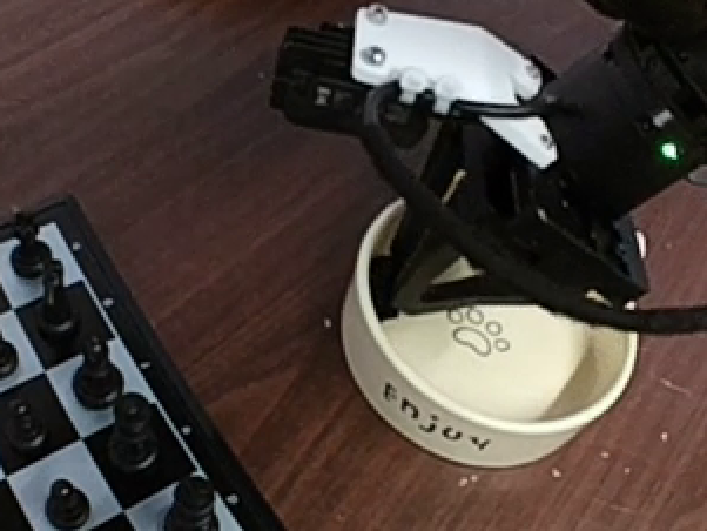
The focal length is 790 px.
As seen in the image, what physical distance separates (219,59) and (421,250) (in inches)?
8.00

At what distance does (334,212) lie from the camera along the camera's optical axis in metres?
0.39

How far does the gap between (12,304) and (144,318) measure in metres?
0.06

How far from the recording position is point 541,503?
1.034 ft

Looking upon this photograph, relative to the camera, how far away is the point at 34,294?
0.30m

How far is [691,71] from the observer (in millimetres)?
226

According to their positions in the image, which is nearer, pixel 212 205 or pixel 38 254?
pixel 38 254

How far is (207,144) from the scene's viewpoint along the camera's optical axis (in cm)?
39.4

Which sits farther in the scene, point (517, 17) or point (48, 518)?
point (517, 17)

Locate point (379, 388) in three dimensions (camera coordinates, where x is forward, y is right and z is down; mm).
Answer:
(315, 10, 50)

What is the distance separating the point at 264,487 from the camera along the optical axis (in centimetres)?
29.5

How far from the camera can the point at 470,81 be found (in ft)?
0.85

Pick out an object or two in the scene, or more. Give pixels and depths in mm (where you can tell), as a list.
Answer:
- counter (205, 15): 456 mm
- cream bowl (475, 395)

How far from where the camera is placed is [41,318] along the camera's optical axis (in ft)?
0.96

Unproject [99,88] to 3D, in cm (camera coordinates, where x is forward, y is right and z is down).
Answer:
(40.2, -13.6, -9.4)

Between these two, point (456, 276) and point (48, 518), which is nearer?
point (48, 518)

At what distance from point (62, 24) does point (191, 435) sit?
0.27m

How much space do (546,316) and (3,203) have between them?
0.26 metres
